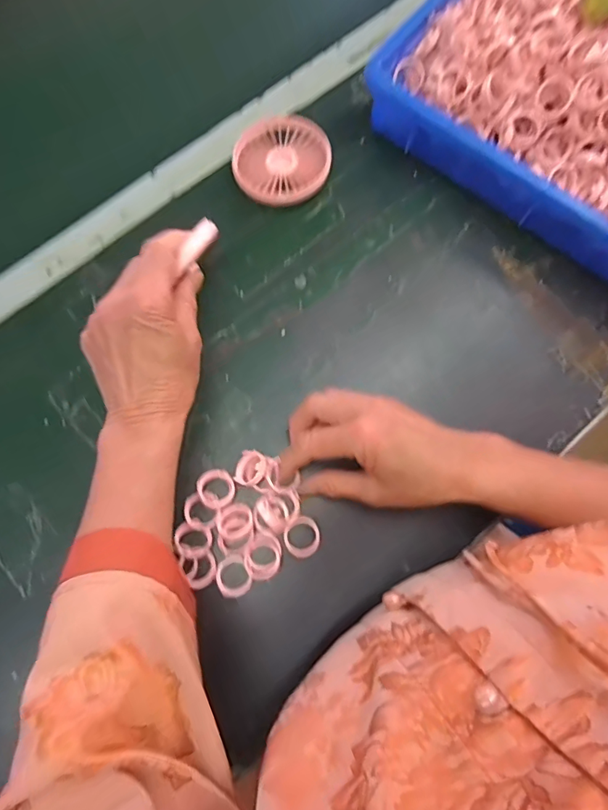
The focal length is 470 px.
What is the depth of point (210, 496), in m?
0.36
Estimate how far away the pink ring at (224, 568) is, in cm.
35.1
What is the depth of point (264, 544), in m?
0.35
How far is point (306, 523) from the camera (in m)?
0.35
